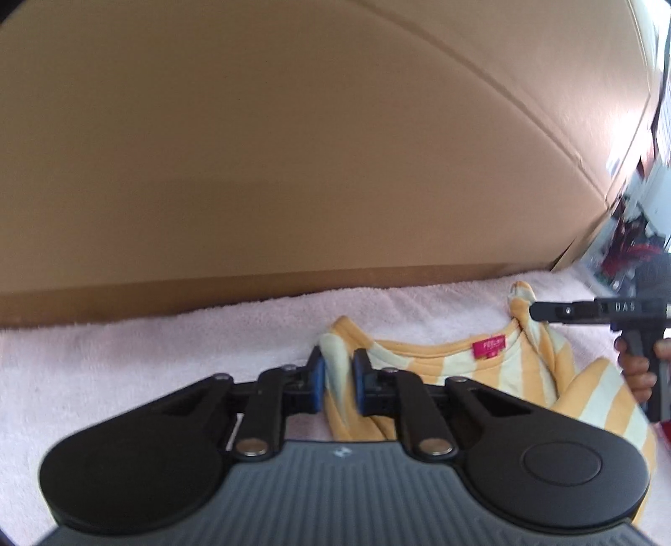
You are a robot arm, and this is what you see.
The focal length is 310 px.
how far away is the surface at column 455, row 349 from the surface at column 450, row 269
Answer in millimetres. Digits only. 88
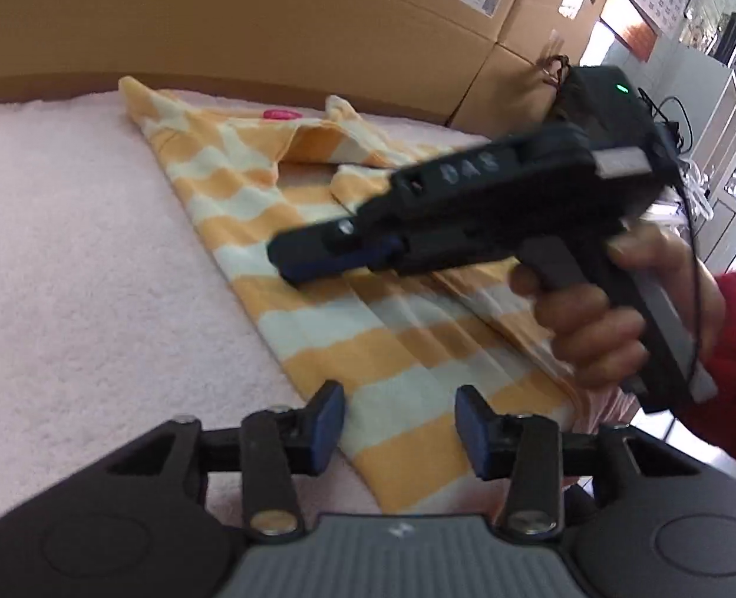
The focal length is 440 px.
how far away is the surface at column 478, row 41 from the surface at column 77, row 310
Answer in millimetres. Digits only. 609
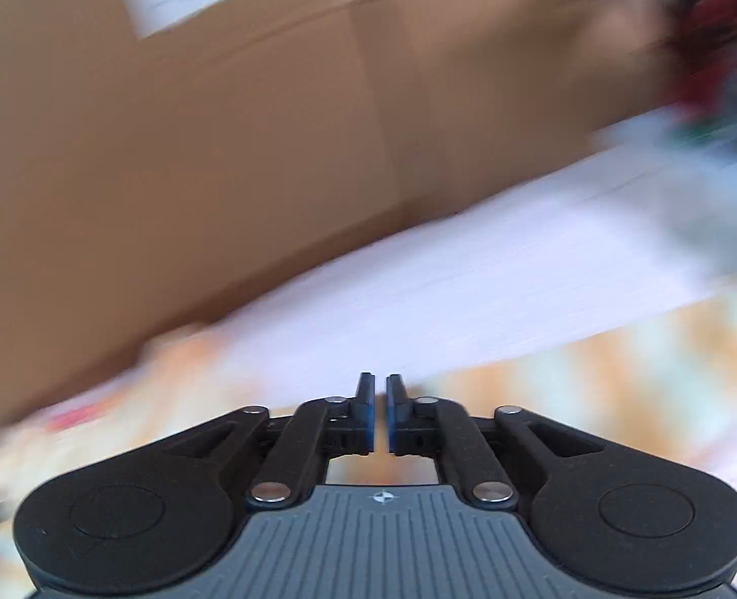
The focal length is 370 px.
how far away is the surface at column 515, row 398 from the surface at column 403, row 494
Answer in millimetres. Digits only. 105
